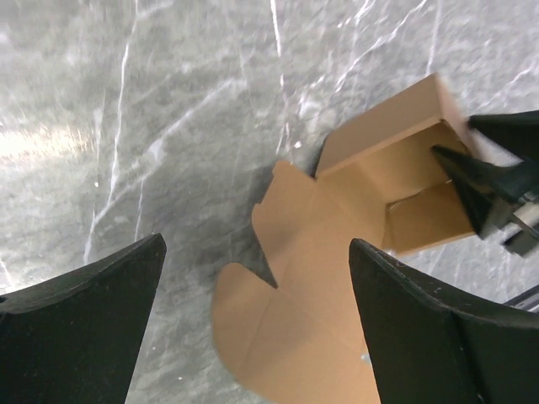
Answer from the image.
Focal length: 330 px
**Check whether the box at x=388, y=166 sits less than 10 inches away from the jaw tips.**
Yes.

